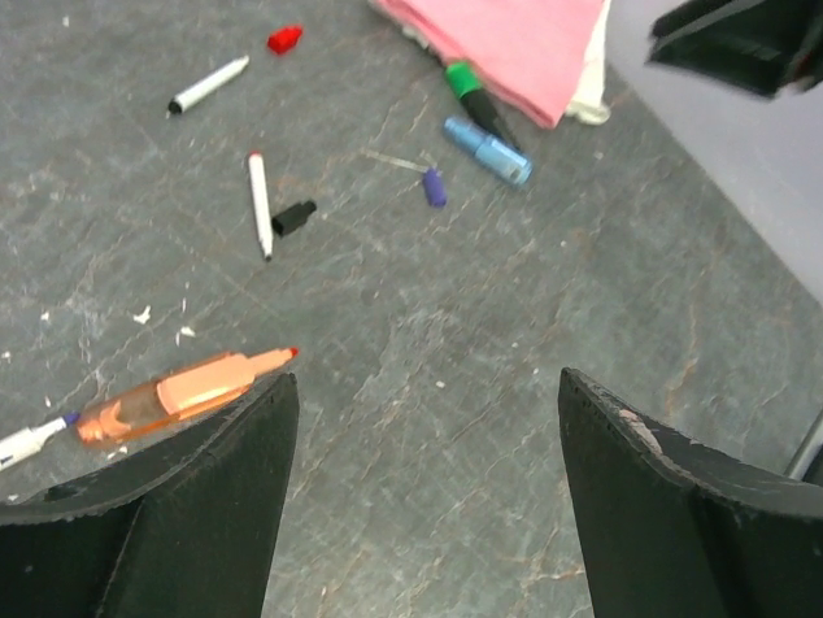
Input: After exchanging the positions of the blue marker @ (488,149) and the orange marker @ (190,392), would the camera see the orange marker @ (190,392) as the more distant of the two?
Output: yes
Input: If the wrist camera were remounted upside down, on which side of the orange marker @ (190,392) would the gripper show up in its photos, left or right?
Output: left
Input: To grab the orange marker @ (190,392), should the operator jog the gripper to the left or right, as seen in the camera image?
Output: left
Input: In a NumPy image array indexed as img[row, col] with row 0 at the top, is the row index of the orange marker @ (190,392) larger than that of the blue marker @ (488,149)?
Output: yes
